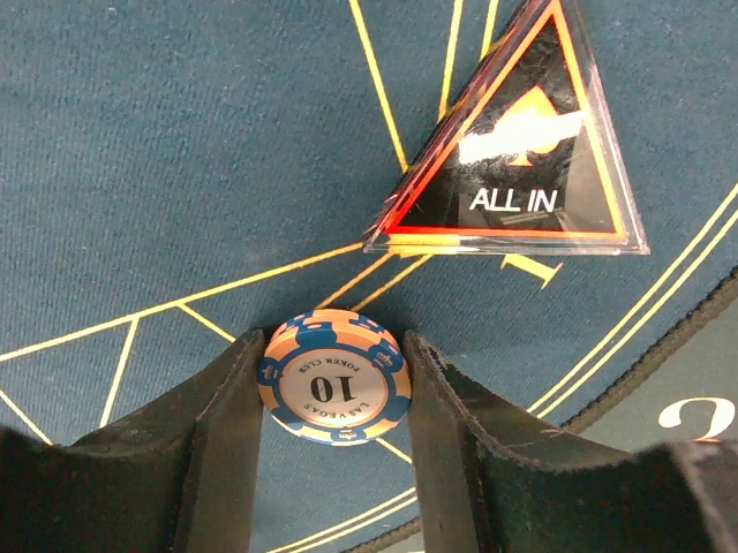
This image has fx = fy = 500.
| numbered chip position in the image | (333, 378) |
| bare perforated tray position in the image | Not visible |
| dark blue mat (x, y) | (16, 173) |
